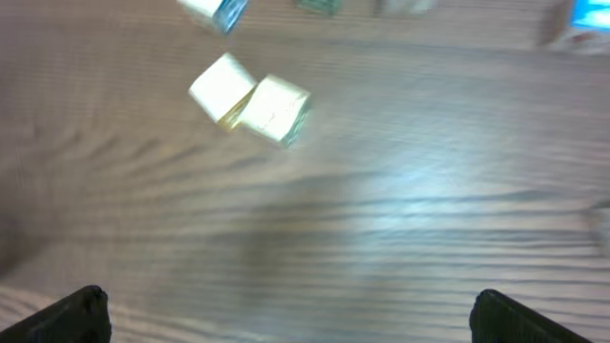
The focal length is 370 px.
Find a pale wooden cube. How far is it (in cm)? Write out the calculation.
Location: (223, 86)
Opposite edges: (206, 113), (247, 71)
Size in pixels = √((247 − 206)² + (113 − 71)²) = 59 px
Physical size ≈ 3.6 cm
Depth = focal length × physical size ÷ size in pixels = 370 × 3.6 ÷ 59 = 22.6 cm
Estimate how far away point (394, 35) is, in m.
0.250
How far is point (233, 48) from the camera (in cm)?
26.3
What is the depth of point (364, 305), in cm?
23.2
